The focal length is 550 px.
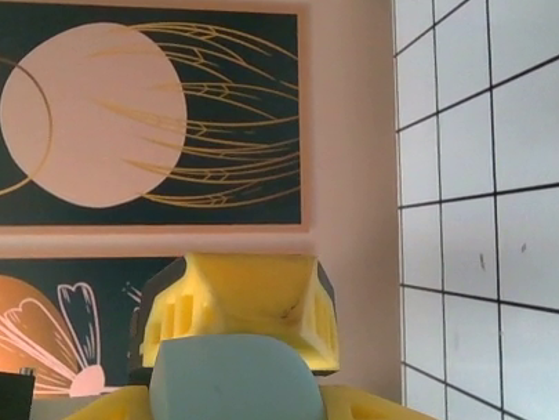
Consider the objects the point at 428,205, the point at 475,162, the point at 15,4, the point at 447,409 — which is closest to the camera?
the point at 475,162

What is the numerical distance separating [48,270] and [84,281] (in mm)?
50

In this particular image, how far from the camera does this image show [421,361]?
670 millimetres

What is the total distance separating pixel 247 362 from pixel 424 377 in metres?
0.625

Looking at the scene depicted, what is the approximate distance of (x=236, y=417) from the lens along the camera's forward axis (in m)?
0.080

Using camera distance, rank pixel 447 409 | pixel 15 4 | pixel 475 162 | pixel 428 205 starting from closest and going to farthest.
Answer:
pixel 475 162, pixel 447 409, pixel 428 205, pixel 15 4

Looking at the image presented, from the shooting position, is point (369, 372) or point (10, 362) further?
point (369, 372)

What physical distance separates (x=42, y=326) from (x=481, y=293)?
0.536m

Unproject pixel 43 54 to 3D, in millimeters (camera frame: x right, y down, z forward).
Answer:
(-324, -214, 724)

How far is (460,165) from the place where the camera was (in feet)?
1.922

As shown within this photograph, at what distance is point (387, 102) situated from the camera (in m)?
0.780

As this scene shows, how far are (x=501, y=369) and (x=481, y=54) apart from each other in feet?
0.988

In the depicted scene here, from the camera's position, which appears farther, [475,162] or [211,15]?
[211,15]

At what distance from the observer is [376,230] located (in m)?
0.795

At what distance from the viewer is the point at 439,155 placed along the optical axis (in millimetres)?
630

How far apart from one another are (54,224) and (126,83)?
218 millimetres

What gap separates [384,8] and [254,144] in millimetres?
284

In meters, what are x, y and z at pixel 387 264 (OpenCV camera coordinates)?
(0.152, 0.078, 0.793)

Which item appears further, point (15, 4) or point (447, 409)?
point (15, 4)

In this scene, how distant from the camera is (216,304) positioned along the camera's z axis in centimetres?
12.4

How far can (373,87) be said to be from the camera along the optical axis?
2.671 feet

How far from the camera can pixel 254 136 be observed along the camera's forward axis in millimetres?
780

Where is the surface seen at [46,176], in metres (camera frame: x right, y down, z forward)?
(-0.315, -0.046, 0.713)
